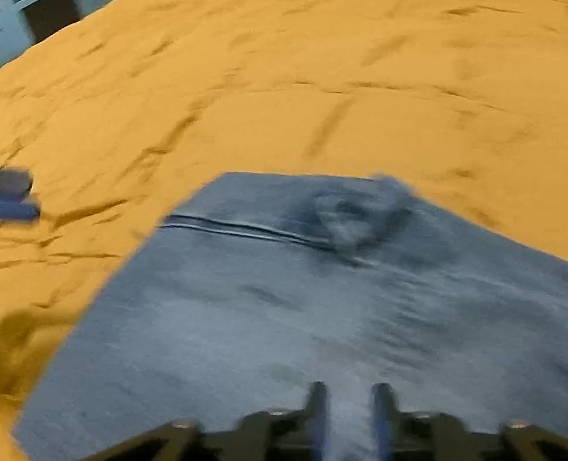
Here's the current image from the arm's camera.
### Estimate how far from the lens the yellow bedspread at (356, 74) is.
55.1 cm.

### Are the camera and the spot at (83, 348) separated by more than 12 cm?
Yes.

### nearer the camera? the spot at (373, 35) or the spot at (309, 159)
The spot at (309, 159).

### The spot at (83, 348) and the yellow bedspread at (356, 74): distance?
46.0 cm.

